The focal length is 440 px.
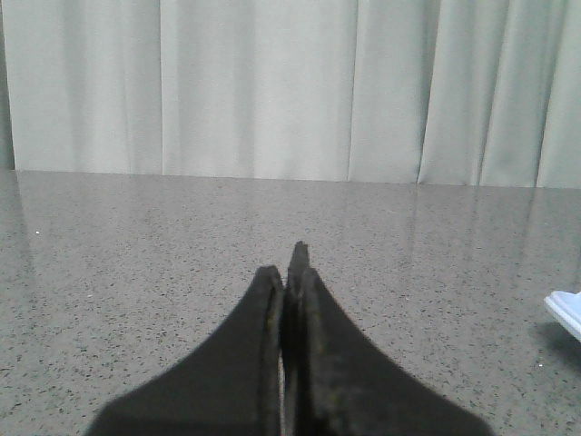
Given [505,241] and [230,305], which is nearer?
[230,305]

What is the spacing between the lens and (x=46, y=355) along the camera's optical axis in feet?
0.93

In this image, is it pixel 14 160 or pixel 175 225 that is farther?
pixel 14 160

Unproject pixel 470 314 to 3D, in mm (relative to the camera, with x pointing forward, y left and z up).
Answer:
(342, -137, -89)

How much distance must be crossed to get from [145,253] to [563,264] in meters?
0.41

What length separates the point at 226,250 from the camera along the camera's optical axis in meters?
0.45

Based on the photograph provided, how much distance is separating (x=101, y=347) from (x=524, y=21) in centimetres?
71.3

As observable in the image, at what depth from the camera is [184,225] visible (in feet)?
1.71

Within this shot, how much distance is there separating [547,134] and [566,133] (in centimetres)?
2.8

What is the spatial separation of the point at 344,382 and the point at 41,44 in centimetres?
79.4

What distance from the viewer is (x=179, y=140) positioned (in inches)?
29.11

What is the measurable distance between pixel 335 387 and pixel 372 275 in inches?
13.63

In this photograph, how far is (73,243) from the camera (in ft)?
1.51

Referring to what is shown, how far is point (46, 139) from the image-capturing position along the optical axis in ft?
2.45

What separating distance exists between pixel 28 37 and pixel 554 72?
82.6cm

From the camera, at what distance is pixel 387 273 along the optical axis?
40.9cm

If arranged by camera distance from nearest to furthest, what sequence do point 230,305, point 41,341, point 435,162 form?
point 41,341
point 230,305
point 435,162

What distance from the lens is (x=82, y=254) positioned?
1.429 ft

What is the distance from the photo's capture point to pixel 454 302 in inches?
14.14

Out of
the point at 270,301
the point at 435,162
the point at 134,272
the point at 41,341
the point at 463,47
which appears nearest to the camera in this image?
the point at 270,301

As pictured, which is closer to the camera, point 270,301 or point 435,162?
point 270,301

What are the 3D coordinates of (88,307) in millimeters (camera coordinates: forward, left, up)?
(340, 154, -83)

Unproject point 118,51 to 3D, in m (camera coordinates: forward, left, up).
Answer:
(0.700, 0.270, 0.229)
